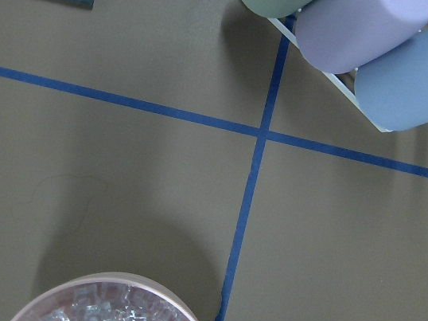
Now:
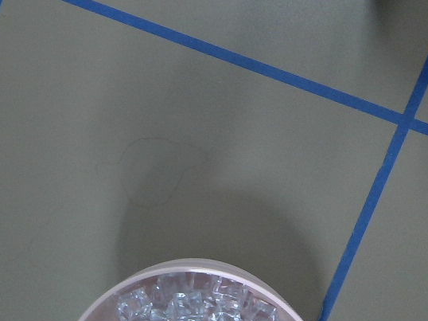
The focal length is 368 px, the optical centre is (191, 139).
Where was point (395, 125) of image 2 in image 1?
[255, 138]
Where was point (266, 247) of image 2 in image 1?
[168, 254]
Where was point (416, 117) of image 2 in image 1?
[270, 129]
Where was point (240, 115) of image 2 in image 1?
[131, 146]
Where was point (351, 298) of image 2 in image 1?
[243, 285]
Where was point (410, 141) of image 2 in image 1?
[269, 149]
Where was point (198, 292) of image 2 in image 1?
[108, 302]
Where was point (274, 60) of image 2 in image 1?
[153, 97]
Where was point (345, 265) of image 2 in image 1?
[234, 259]
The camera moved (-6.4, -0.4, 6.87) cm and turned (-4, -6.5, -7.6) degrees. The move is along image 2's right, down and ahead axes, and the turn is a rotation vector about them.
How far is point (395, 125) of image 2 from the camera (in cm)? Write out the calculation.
Match in image 1: (255, 138)
Lens distortion: small
Corrected for the turn = (255, 138) rotated by (4, 6.5, 7.6) degrees = (300, 123)
Shift in x = 300 - 395 = -95 px
Pixels from centre = 300 - 191 = 109 px
Depth = (focal length * move right - pixels from centre * move ahead) / shift = (368 * (-6.4) - 109 * 6.87) / (-95) = (-2355.2 - 748.83) / (-95) = -3104.03 / (-95) = 32.7 cm
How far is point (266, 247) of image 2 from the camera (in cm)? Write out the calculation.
Match in image 1: (168, 254)
Lens distortion: small
Corrected for the turn = (168, 254) rotated by (4, 6.5, 7.6) degrees = (197, 225)
Shift in x = 197 - 266 = -69 px
Pixels from centre = 197 - 191 = 6 px
Depth = (focal length * move right - pixels from centre * move ahead) / shift = (368 * (-6.4) - 6 * 6.87) / (-69) = (-2355.2 - 41.22) / (-69) = -2396.42 / (-69) = 34.7 cm
